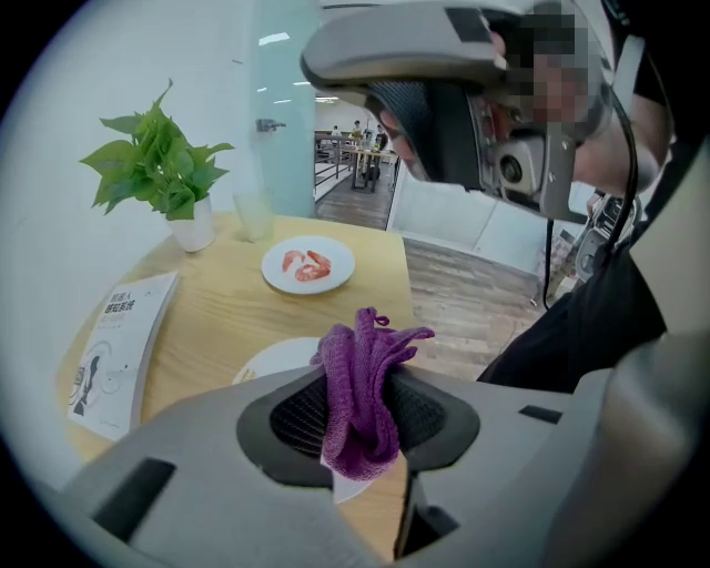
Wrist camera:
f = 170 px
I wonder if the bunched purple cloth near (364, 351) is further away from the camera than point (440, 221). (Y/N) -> N
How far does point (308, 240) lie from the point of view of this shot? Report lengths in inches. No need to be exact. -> Approximately 12 in.
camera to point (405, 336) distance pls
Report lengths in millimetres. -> Estimated at 99 mm.
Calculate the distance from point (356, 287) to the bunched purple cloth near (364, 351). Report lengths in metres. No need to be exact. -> 0.15 m
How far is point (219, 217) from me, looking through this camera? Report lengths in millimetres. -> I'd say 377 mm.
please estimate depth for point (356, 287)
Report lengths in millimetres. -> It's 246 mm away.
